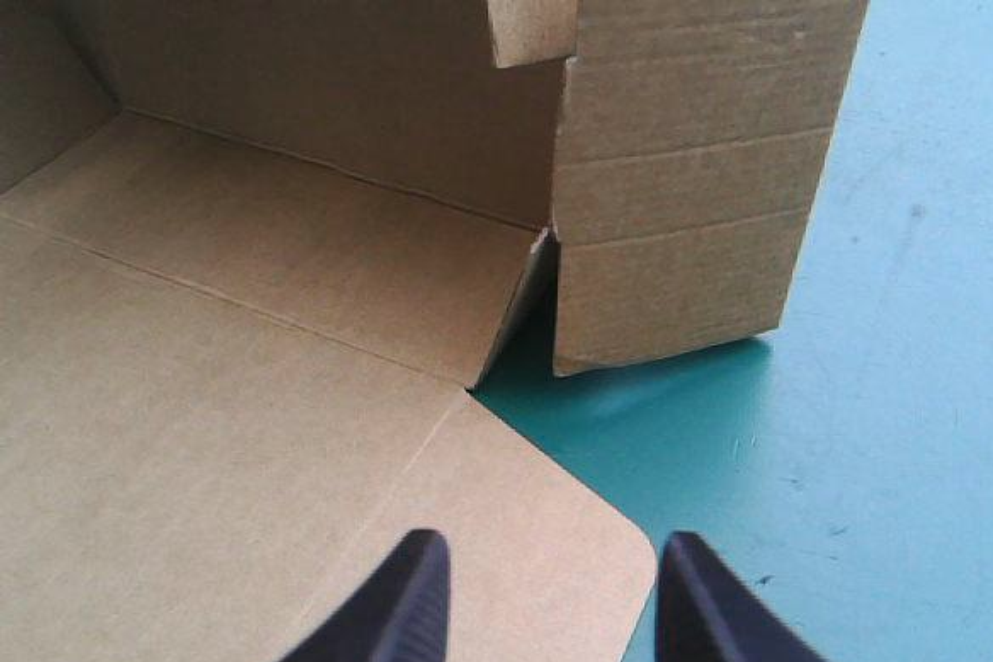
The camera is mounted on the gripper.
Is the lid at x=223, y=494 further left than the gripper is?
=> yes
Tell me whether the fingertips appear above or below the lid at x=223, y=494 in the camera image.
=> below
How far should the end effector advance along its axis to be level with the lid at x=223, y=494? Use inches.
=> 6
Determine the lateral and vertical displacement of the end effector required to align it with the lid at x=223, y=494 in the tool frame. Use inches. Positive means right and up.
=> -5, -3
